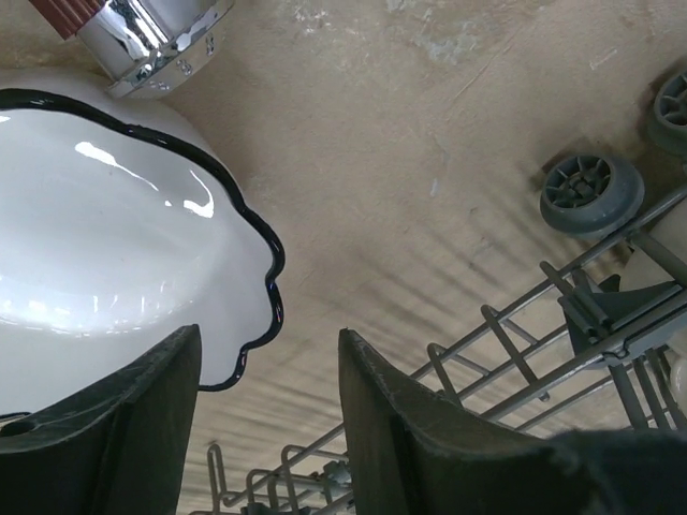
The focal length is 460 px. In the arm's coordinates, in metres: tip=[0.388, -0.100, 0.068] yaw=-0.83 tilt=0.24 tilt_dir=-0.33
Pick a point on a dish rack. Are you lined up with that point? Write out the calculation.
Dish rack: pixel (622, 340)
Spot straight below the gripper: (262, 310)
Gap right in the image ≈ 0.112 m
Gap up in the image ≈ -0.001 m
Image right, in the arm's axes = (cos(yaw), sin(yaw)) = (cos(-0.83), sin(-0.83)) = (0.675, -0.738)
Image up, in the arm's axes = (-sin(yaw), cos(yaw)) = (0.738, 0.675)
Move = gap right × image right + gap up × image up = 0.112 × (0.675, -0.738) + (-0.001) × (0.738, 0.675) = (0.075, -0.083) m
Target = tip + move = (0.388, -0.100) + (0.075, -0.083) = (0.463, -0.183) m
Distance to move = √(0.075² + (-0.083)²) = 0.112 m
Lined up (within 0.02 m)? 0.112 ≥ 0.02, so no
